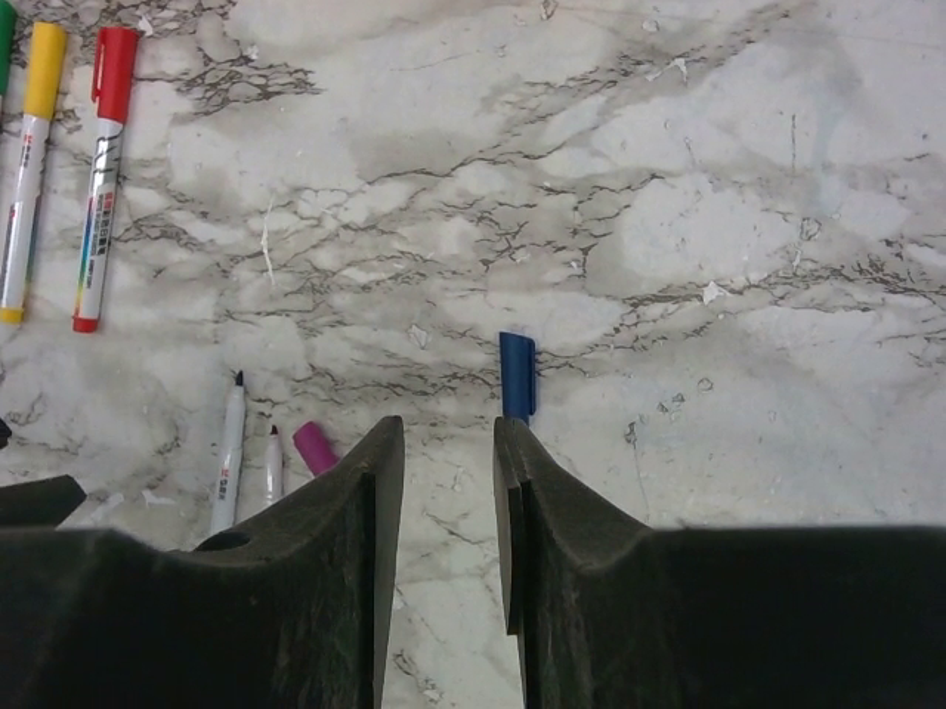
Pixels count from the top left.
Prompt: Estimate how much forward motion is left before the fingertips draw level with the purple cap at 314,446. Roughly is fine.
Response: Roughly 5 cm ahead of the tips.

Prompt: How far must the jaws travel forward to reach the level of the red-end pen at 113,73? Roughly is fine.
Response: Roughly 19 cm.

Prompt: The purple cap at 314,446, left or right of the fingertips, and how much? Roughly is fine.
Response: That's 6 cm to the left.

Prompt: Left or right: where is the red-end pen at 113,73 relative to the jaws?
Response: Pretty sure it's left.

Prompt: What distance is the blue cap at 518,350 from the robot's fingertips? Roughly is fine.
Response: Something like 9 cm.

